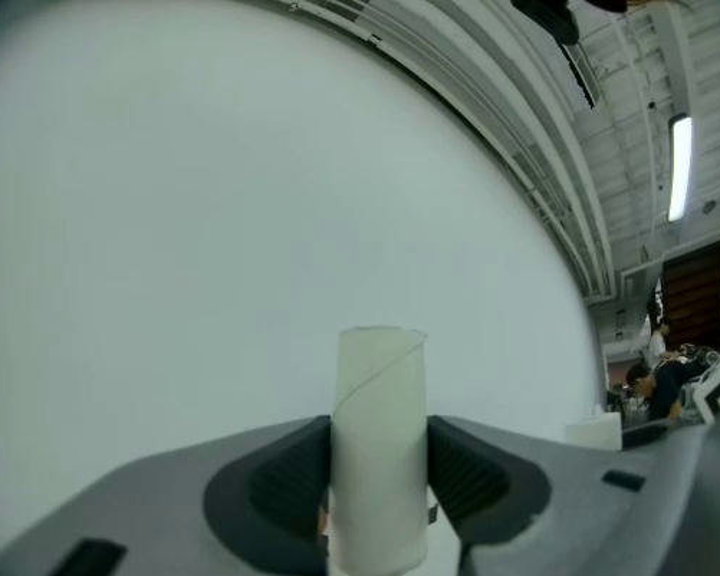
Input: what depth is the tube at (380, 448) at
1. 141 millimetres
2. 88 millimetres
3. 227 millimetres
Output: 2. 88 millimetres
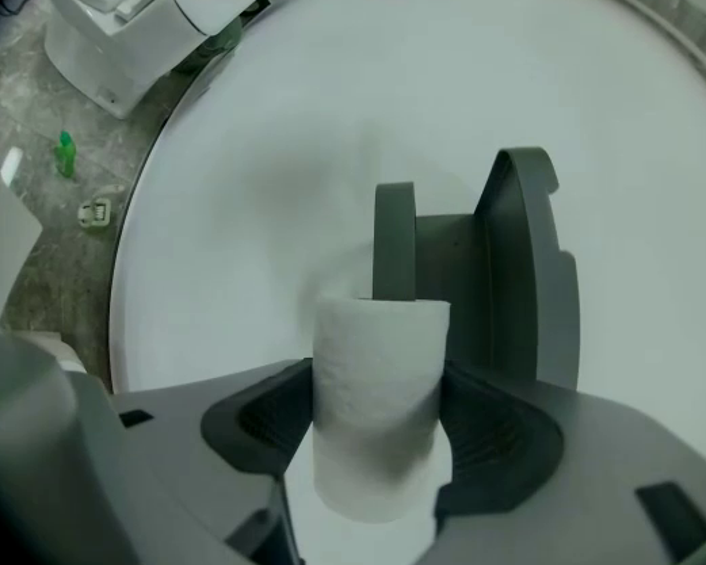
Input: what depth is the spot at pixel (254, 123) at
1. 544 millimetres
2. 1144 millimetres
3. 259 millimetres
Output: 3. 259 millimetres
